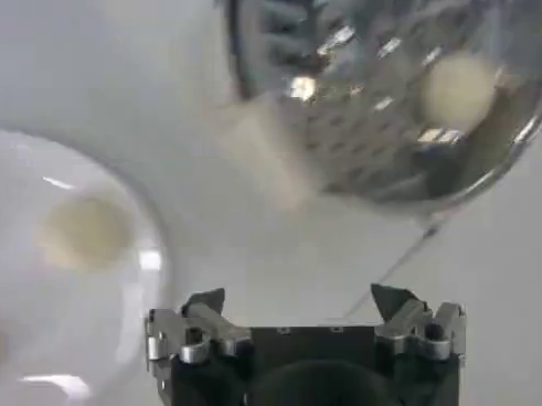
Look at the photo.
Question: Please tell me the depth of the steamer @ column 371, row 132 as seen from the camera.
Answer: 0.337 m

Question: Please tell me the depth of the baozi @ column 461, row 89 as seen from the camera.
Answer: 0.317 m

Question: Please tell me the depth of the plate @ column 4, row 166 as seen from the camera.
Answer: 0.360 m

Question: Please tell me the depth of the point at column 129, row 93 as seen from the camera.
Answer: 0.397 m

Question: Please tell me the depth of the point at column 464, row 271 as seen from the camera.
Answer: 0.615 m

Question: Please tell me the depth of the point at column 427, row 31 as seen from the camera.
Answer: 0.335 m

